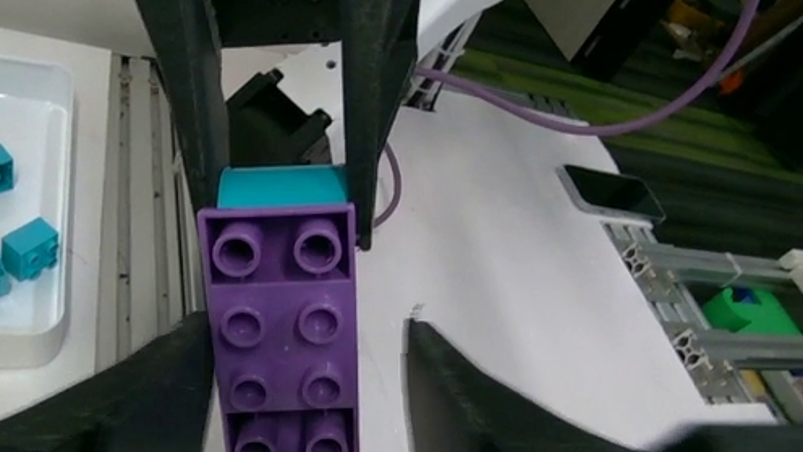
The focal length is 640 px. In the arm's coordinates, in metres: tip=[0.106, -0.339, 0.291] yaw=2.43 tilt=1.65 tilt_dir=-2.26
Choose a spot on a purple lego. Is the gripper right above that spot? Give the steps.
Purple lego: at (288, 337)
Going straight down, the gripper lands at: (306, 332)
Offset right in the picture: about -0.006 m
Offset up in the picture: about -0.009 m
Picture right, in the arm's axes = (cos(yaw), sin(yaw)) = (cos(2.43), sin(2.43)) = (-0.757, 0.653)
Picture up, in the arm's axes = (-sin(yaw), cos(yaw)) = (-0.653, -0.757)
Move = offset right * picture right + offset up * picture up = -0.006 * (-0.757, 0.653) + (-0.009) * (-0.653, -0.757) = (0.010, 0.003) m
Target = tip + move = (0.106, -0.339) + (0.010, 0.003) = (0.116, -0.336) m
Length of the move = sqrt(0.010^2 + 0.003^2) = 0.010 m
Lined up (within 0.02 m)? 0.010 < 0.02, so yes
